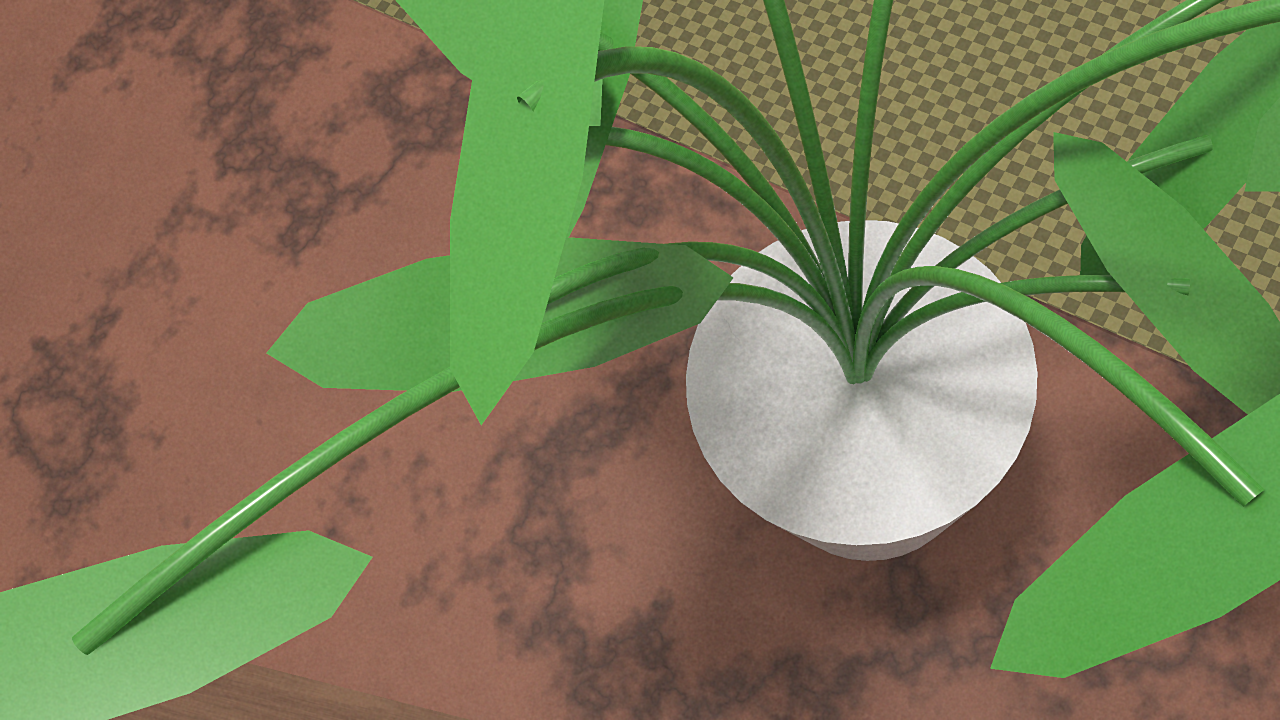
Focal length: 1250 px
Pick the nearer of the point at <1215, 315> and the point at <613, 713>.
point at <1215, 315>

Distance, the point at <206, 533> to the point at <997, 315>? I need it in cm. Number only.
25.3

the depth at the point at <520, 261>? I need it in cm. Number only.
16.7

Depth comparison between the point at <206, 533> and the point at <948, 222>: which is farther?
point at <948, 222>

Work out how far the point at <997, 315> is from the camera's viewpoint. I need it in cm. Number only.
37.6

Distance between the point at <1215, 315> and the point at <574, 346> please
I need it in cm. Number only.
14.7

